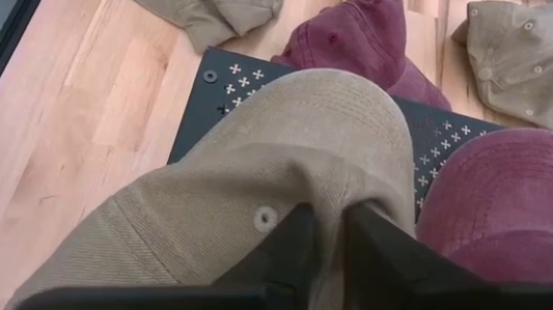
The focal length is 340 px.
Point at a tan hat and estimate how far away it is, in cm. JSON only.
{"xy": [531, 44], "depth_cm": 40.1}
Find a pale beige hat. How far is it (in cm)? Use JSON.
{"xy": [309, 145], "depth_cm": 11.2}
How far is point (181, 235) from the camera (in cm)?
10.8
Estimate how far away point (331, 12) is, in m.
0.363
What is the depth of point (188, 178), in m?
0.112
